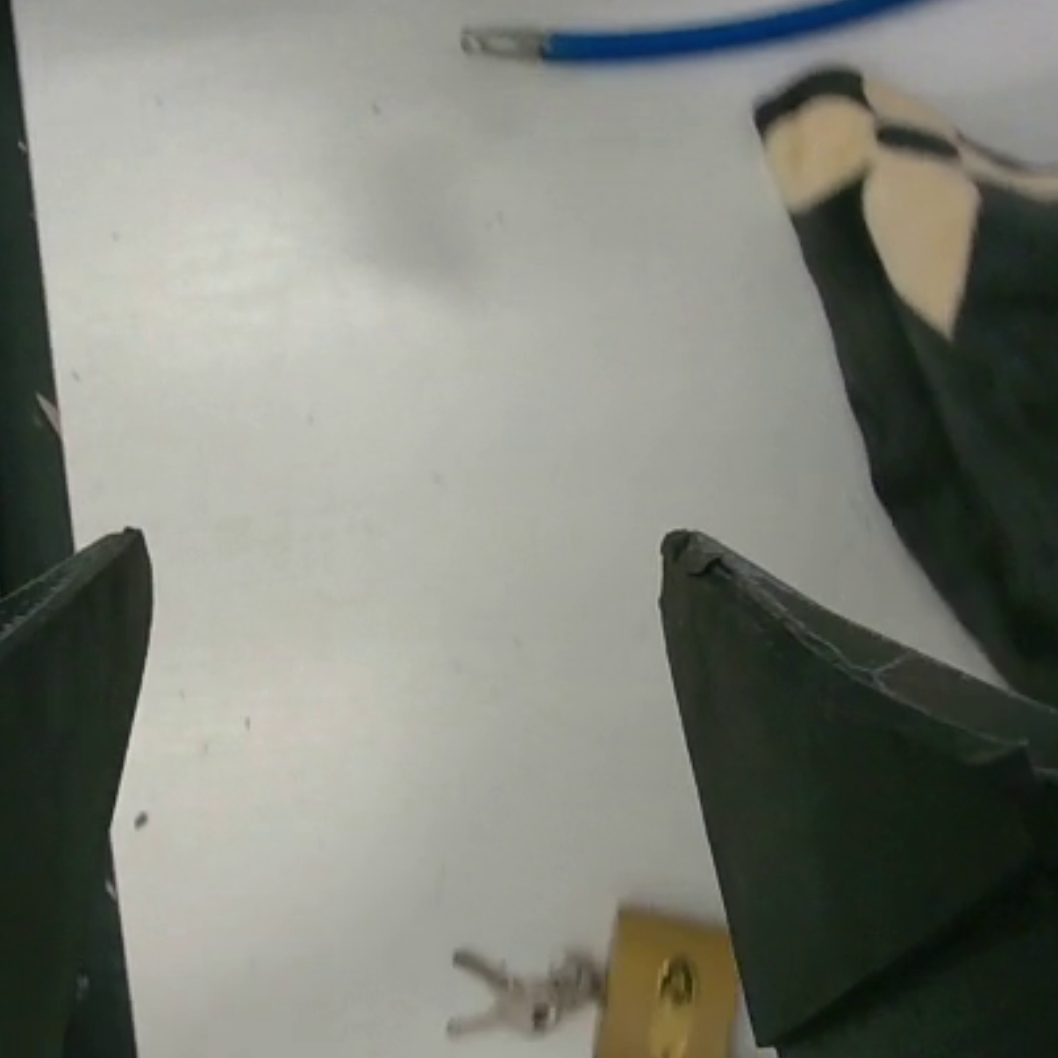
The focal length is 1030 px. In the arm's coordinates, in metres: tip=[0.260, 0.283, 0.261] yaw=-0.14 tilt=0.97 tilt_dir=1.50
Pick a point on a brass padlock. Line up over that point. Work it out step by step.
Brass padlock: at (672, 982)
Going straight down, the gripper lands at: (478, 528)
Offset right in the picture ≈ 0.070 m
Offset up in the picture ≈ -0.164 m
Picture right, in the arm's axes = (cos(yaw), sin(yaw)) = (cos(-0.14), sin(-0.14)) = (0.990, -0.140)
Picture up, in the arm's axes = (-sin(yaw), cos(yaw)) = (0.140, 0.990)
Move = offset right · picture right + offset up · picture up = 0.070 · (0.990, -0.140) + (-0.164) · (0.140, 0.990) = (0.046, -0.172) m
Goal = tip + move = (0.260, 0.283) + (0.046, -0.172) = (0.306, 0.111) m
Length of the move = √(0.046² + (-0.172)²) = 0.178 m
Lined up before the move (within 0.02 m)? 0.178 ≥ 0.02, so no
